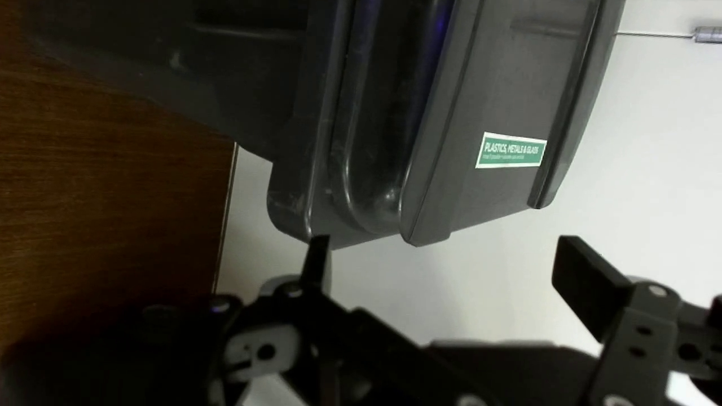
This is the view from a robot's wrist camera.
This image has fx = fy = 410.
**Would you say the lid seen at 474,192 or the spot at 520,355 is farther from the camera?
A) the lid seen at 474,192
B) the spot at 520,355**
A) the lid seen at 474,192

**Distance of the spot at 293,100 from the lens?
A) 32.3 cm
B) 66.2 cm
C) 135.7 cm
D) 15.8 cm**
A) 32.3 cm

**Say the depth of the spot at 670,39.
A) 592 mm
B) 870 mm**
A) 592 mm

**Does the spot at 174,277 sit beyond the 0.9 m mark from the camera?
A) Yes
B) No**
A) Yes

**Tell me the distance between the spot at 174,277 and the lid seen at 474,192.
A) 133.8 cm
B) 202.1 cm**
A) 133.8 cm

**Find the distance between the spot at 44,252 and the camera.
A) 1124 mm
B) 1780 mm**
A) 1124 mm

